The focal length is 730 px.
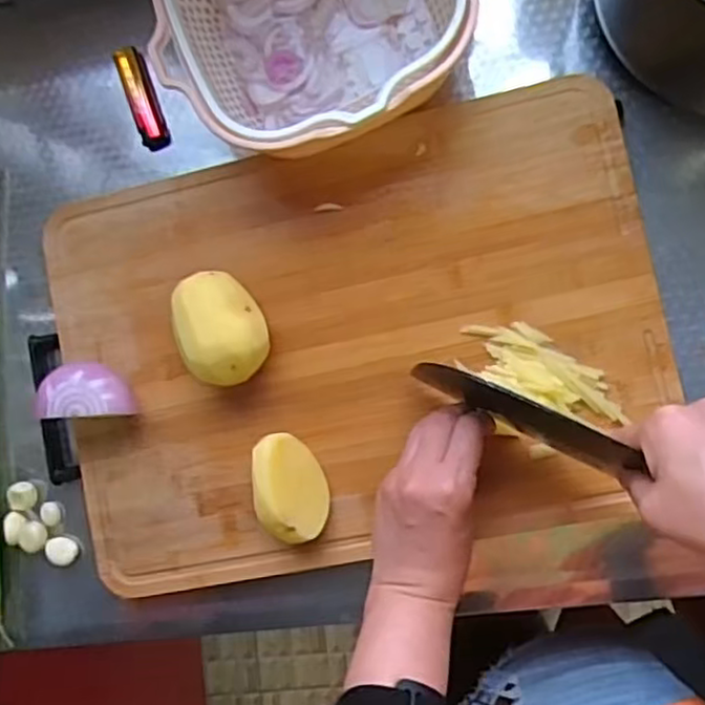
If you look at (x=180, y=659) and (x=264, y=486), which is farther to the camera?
(x=180, y=659)

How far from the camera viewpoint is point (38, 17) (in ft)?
3.01

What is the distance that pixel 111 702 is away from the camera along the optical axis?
36.64 inches

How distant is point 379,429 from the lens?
0.54m

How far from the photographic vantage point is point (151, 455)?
566 millimetres

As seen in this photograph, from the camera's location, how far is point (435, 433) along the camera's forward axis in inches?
18.42

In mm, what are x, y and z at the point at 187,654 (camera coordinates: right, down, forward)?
(-255, 466, 1127)

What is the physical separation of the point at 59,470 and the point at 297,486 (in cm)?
21.0

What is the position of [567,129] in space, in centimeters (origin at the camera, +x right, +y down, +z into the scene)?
(15.4, -16.0, 52.5)

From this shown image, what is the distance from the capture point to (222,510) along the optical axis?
557mm

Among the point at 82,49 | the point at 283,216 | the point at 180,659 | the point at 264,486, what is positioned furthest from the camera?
the point at 180,659

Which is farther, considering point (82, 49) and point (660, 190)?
point (82, 49)

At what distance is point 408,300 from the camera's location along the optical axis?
1.768 feet

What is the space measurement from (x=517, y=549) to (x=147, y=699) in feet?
1.87

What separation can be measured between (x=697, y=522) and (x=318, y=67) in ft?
1.33

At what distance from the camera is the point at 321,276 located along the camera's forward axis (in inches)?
21.61

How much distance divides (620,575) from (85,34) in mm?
909

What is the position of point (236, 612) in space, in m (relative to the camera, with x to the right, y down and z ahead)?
(-0.094, 0.210, 0.592)

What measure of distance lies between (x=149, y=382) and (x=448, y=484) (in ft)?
0.84

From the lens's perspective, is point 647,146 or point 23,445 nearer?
point 647,146

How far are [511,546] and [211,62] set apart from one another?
0.59 metres

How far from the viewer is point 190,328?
50.7 cm

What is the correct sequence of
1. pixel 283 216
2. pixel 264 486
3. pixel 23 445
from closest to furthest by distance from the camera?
pixel 264 486 < pixel 283 216 < pixel 23 445
